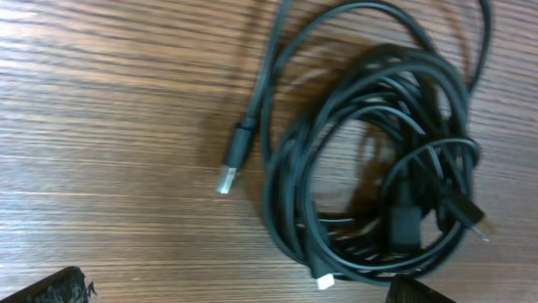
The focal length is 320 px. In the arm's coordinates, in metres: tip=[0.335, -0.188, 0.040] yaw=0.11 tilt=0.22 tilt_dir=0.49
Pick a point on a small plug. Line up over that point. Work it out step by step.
Small plug: at (238, 148)
Spot straight below the gripper: (214, 207)
Offset right in the picture ≈ 0.009 m
Offset up in the picture ≈ 0.029 m
Picture right, in the arm's axes = (cos(yaw), sin(yaw)) = (cos(0.11), sin(0.11)) = (0.994, 0.110)
Picture up, in the arm's axes = (-sin(yaw), cos(yaw)) = (-0.110, 0.994)
Move = offset right * picture right + offset up * picture up = 0.009 * (0.994, 0.110) + 0.029 * (-0.110, 0.994) = (0.006, 0.030) m
Target = tip + move = (0.335, -0.188) + (0.006, 0.030) = (0.341, -0.158) m
Length of the move = sqrt(0.006^2 + 0.030^2) = 0.031 m
Lined up already (within 0.02 m)? 0.031 >= 0.02, so no
